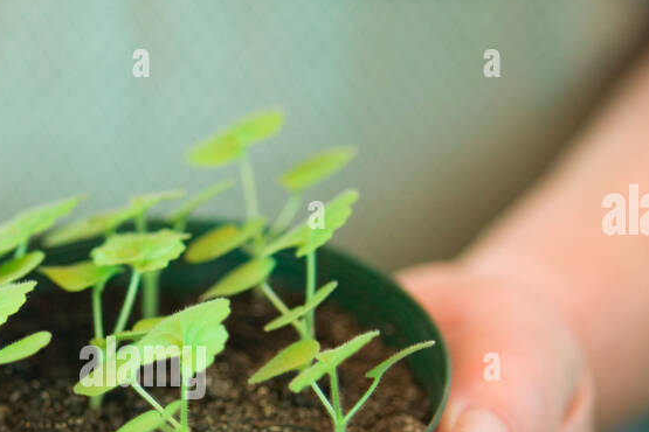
How far is the small sprout in soil at [278, 230] from where the picture was taken, in millimeters? Answer: 371 mm
